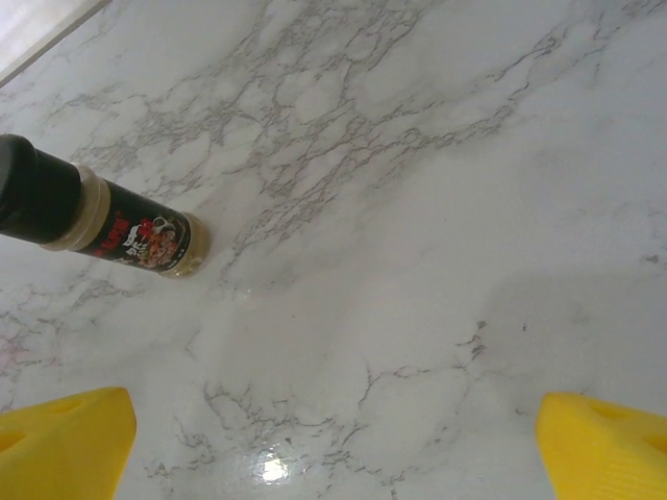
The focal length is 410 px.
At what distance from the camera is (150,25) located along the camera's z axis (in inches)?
12.30

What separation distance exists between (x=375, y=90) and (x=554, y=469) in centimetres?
18.9

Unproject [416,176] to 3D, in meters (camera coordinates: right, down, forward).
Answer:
(0.040, -0.037, 0.198)

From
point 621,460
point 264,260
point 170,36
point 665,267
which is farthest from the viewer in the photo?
point 170,36

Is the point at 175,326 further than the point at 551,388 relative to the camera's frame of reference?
Yes

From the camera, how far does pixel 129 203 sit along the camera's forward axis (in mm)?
192

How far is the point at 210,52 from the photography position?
27.8 cm

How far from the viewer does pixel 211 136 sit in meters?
0.26

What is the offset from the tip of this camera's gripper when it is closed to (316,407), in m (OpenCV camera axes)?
(-0.009, 0.037, 0.099)

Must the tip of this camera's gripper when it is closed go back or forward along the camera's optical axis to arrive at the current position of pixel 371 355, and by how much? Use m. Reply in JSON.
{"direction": "forward", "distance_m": 0.094}

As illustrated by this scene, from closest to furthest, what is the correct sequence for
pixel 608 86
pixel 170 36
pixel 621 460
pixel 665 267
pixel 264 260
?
pixel 621 460 < pixel 665 267 < pixel 608 86 < pixel 264 260 < pixel 170 36

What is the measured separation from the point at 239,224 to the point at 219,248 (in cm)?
1.8

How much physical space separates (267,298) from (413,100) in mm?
127

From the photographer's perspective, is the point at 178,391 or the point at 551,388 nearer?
the point at 551,388

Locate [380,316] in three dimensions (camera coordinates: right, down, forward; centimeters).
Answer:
(2.2, 2.9, 19.0)

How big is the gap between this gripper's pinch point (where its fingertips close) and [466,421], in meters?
0.10

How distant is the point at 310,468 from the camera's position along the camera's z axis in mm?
187

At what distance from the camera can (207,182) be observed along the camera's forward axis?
9.90 inches

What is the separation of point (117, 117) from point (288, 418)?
9.93 inches

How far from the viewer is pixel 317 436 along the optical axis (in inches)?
7.44

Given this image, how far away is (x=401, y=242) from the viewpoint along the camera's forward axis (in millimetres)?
194

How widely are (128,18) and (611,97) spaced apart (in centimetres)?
34.4

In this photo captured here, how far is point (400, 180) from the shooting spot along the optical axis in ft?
0.66

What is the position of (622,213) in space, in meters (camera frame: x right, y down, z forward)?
(0.114, -0.016, 0.160)

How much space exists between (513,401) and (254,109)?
0.21m

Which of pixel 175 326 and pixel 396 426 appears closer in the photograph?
pixel 396 426

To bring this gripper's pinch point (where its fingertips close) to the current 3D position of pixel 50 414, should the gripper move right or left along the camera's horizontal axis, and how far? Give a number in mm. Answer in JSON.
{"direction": "left", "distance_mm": 54}
